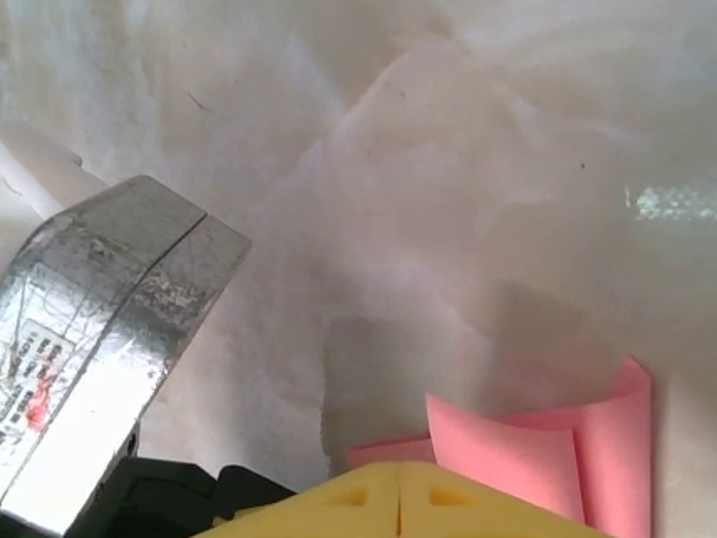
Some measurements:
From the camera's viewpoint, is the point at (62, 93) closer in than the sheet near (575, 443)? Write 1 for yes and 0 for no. 0
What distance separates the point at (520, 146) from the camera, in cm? 10.6 centimetres
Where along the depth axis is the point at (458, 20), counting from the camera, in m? 0.111 metres
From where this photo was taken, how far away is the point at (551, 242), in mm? 105 millimetres
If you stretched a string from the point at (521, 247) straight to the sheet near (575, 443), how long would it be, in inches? 1.3 inches
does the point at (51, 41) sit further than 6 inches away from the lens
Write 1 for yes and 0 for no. 1
